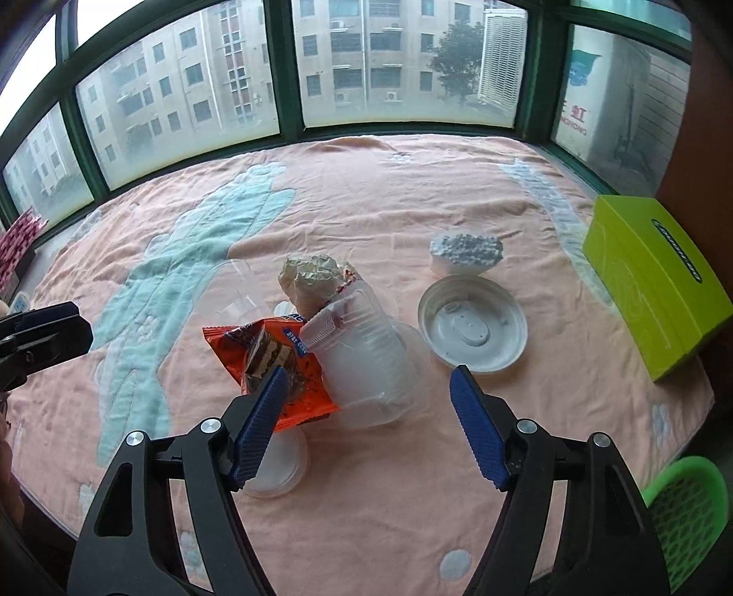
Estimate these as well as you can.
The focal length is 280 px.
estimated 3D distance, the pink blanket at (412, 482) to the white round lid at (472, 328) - 13.0 cm
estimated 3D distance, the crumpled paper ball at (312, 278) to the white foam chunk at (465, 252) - 11.9 cm
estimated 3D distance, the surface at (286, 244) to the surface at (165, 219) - 27.9 cm
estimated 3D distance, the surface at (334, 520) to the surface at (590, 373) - 23.7 cm
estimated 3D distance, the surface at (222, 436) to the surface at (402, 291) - 21.1 cm
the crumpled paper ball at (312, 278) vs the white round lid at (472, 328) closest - The crumpled paper ball
